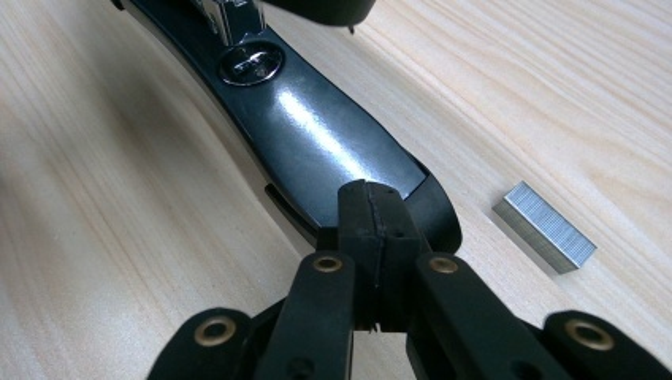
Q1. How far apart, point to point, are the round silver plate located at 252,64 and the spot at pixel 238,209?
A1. That's roughly 6.0 centimeters.

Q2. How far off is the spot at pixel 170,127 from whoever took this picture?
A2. I'd say 14.5 centimeters.

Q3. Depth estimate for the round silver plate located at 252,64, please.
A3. I'd estimate 14.1 centimeters.

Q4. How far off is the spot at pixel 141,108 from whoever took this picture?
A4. Depth: 14.8 centimeters.

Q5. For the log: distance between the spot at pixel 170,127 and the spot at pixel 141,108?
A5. Straight line: 1.7 centimeters.

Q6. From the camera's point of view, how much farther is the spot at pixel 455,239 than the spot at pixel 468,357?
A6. The gap is 7.3 centimeters.

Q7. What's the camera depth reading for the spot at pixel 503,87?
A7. I'd estimate 16.5 centimeters.

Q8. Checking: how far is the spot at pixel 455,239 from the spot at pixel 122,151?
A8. Straight line: 13.5 centimeters.

